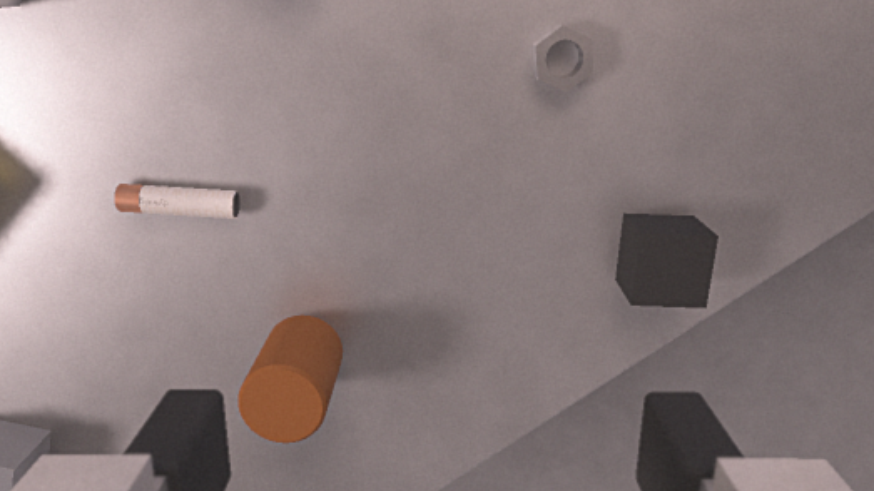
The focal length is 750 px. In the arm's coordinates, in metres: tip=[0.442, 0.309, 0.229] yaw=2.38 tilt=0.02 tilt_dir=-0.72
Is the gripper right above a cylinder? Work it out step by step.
Cylinder: at (291, 379)
Going straight down, the gripper lands at: (440, 222)
Gap right in the picture ≈ -0.051 m
Gap up in the picture ≈ -0.044 m
Picture right, in the arm's axes = (cos(yaw), sin(yaw)) = (cos(2.38), sin(2.38)) = (-0.724, 0.690)
Picture up, in the arm's axes = (-sin(yaw), cos(yaw)) = (-0.690, -0.724)
Move = gap right × picture right + gap up × picture up = -0.051 × (-0.724, 0.690) + (-0.044) × (-0.690, -0.724) = (0.067, -0.003) m
Goal = tip + move = (0.442, 0.309) + (0.067, -0.003) = (0.509, 0.306) m
Length of the move = √(0.067² + (-0.003)²) = 0.067 m
Lined up (within 0.02 m)? 0.067 ≥ 0.02, so no
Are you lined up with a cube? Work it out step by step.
Cube: at (665, 261)
Going straight down, the gripper lands at: (440, 222)
Gap right in the picture ≈ 0.080 m
Gap up in the picture ≈ -0.007 m
Picture right, in the arm's axes = (cos(yaw), sin(yaw)) = (cos(2.38), sin(2.38)) = (-0.724, 0.690)
Picture up, in the arm's axes = (-sin(yaw), cos(yaw)) = (-0.690, -0.724)
Move = gap right × picture right + gap up × picture up = 0.080 × (-0.724, 0.690) + (-0.007) × (-0.690, -0.724) = (-0.053, 0.060) m
Goal = tip + move = (0.442, 0.309) + (-0.053, 0.060) = (0.389, 0.369) m
Length of the move = √((-0.053)² + 0.060²) = 0.080 m
Lined up (within 0.02 m)? 0.080 ≥ 0.02, so no
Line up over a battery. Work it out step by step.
Battery: at (177, 201)
Going straight down, the gripper lands at: (440, 222)
Gap right in the picture ≈ -0.097 m
Gap up in the picture ≈ 0.010 m
Picture right, in the arm's axes = (cos(yaw), sin(yaw)) = (cos(2.38), sin(2.38)) = (-0.724, 0.690)
Picture up, in the arm's axes = (-sin(yaw), cos(yaw)) = (-0.690, -0.724)
Move = gap right × picture right + gap up × picture up = -0.097 × (-0.724, 0.690) + 0.010 × (-0.690, -0.724) = (0.063, -0.074) m
Goal = tip + move = (0.442, 0.309) + (0.063, -0.074) = (0.505, 0.235) m
Length of the move = √(0.063² + (-0.074)²) = 0.097 m
Lined up before the move (within 0.02 m)? 0.097 ≥ 0.02, so no
